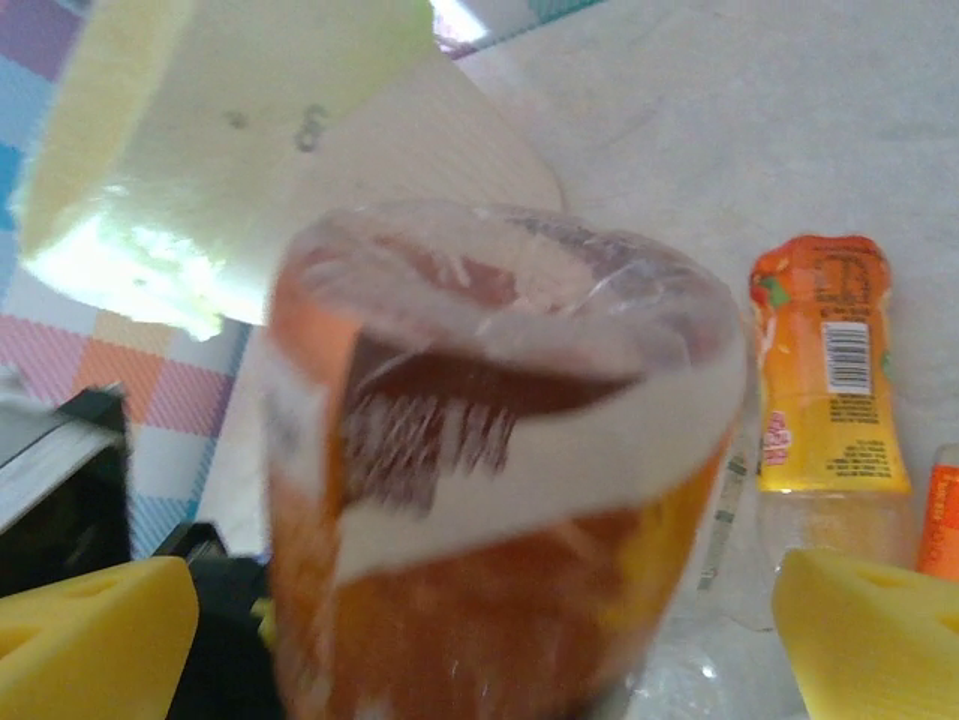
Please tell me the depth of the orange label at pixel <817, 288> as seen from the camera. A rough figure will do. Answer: 28 centimetres.
